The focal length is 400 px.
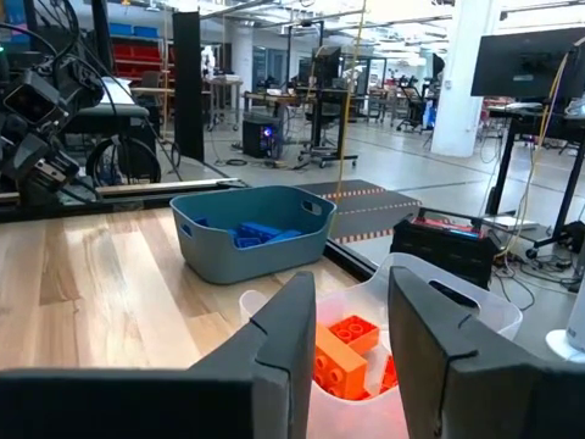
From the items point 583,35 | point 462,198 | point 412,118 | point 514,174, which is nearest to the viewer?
point 583,35

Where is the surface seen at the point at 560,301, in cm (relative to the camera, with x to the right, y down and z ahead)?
(163.9, 50.3, 234.7)

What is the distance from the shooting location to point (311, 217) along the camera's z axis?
602 millimetres

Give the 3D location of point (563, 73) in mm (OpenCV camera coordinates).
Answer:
(1923, -1032, 2721)

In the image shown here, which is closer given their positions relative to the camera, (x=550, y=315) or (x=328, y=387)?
(x=328, y=387)

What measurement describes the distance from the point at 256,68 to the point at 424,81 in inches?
87.04

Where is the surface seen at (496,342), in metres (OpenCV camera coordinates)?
(0.034, 0.020, 0.065)

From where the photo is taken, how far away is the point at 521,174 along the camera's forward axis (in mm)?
4117

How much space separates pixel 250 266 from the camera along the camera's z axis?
1.624 feet

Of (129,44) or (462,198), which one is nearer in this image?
(462,198)

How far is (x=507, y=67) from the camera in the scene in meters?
3.12

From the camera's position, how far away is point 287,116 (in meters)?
4.67

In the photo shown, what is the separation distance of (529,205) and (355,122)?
2.56 metres

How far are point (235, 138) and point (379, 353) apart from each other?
5057 millimetres

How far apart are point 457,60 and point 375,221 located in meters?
2.63

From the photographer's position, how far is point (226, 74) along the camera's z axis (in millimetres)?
5027

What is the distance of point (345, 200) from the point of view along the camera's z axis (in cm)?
355.3

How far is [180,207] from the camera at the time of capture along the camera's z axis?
1.847ft

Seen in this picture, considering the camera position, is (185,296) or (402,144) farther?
(402,144)

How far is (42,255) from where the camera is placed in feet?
1.69

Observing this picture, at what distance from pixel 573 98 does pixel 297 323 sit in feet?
11.33

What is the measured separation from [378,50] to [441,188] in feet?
7.58

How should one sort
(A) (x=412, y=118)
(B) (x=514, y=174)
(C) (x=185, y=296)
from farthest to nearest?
1. (A) (x=412, y=118)
2. (B) (x=514, y=174)
3. (C) (x=185, y=296)
